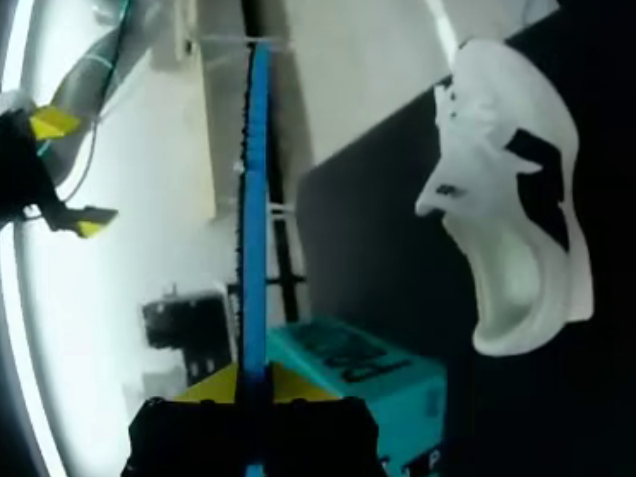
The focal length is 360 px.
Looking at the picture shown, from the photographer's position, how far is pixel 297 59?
2595 mm

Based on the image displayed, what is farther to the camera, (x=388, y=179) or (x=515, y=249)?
(x=388, y=179)

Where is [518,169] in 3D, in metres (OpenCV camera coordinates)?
(0.163, -0.053, 0.256)

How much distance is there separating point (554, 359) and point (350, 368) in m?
0.296

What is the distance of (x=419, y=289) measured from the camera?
20.29 inches

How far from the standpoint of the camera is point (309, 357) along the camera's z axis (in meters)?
0.568

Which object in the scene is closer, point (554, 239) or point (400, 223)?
point (554, 239)

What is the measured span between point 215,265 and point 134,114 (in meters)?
1.563

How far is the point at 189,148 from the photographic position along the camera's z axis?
298.6 centimetres

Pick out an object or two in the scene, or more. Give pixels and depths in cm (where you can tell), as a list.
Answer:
- insole (256, 199)
- shoe (513, 210): 24.7 cm

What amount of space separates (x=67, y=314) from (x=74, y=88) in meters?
2.850

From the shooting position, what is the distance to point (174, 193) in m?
2.916

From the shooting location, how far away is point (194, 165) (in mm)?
2996

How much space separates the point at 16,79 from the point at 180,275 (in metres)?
2.431

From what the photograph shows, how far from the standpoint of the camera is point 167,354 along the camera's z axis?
2.682 meters

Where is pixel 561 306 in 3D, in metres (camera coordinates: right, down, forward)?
(0.202, 0.055, 0.245)

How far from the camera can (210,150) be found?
255.4cm

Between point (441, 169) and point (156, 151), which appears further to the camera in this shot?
point (156, 151)
